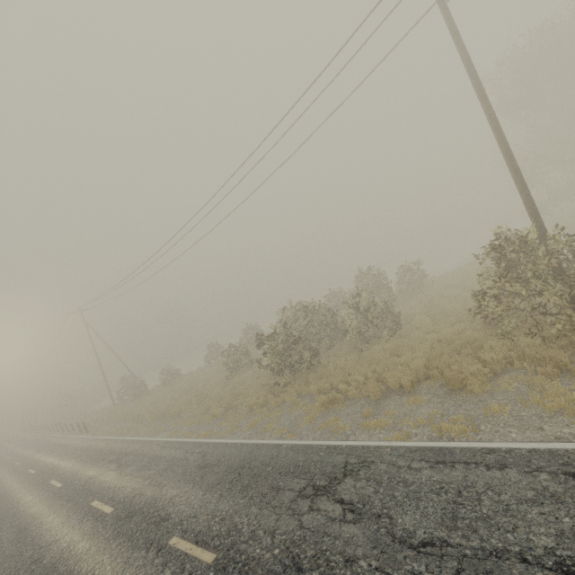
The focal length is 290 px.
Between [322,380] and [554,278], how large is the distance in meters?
8.84

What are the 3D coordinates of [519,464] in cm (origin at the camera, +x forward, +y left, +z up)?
(498, -403, -308)

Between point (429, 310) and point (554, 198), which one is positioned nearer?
point (429, 310)

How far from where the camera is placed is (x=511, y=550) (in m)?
3.79

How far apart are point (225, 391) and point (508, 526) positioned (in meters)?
16.7

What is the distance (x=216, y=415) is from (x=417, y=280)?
17.9m

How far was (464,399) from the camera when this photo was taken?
7691 millimetres

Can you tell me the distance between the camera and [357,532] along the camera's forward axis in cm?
496

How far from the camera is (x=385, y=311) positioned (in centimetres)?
1605

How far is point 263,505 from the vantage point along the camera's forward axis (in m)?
6.59

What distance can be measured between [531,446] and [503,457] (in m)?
0.56

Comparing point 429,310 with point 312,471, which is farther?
point 429,310

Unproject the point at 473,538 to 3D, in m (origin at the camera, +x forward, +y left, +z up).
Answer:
(4.11, -2.65, -3.59)

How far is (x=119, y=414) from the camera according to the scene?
25969mm

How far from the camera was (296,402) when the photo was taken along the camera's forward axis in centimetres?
1212

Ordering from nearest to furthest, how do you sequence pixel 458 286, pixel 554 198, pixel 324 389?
1. pixel 324 389
2. pixel 458 286
3. pixel 554 198

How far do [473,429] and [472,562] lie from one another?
10.5 ft

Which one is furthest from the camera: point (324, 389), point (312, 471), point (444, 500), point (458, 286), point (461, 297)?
point (458, 286)

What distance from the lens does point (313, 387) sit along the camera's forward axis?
12.1 metres

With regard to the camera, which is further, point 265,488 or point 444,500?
point 265,488

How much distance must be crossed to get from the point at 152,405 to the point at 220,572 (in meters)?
20.7
